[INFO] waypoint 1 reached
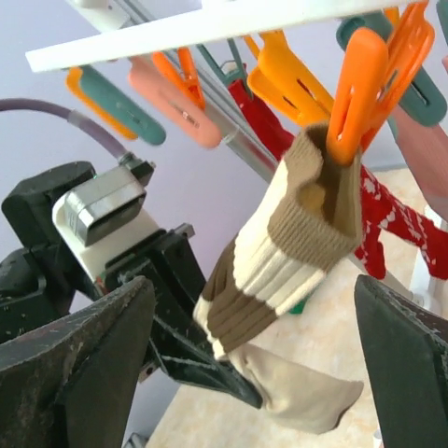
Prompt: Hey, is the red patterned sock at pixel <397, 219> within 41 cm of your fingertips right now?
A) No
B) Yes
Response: B)

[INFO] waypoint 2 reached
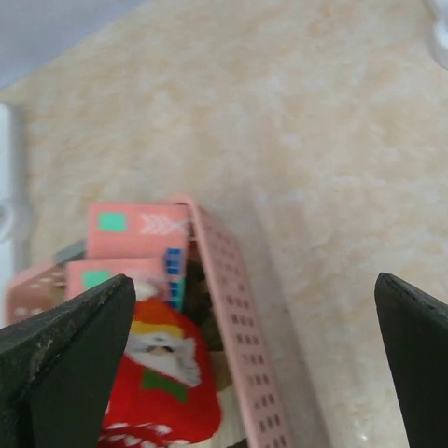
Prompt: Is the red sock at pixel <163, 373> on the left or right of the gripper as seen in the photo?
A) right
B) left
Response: B)

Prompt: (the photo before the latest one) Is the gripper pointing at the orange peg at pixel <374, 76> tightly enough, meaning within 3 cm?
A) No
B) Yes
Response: A)

